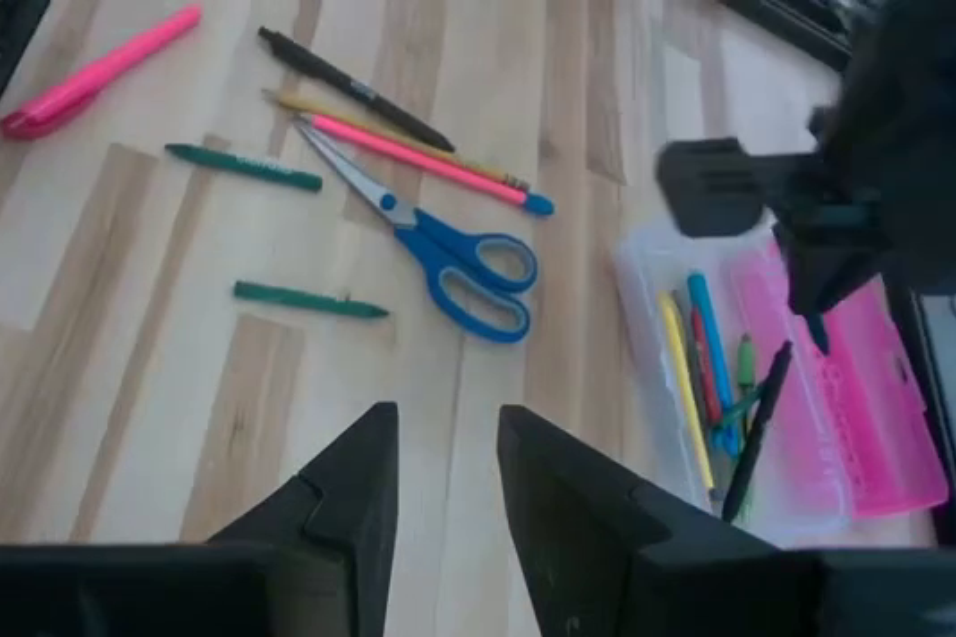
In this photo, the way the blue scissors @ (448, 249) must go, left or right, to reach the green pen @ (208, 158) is left.
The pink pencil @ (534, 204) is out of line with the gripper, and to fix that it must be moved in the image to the left.
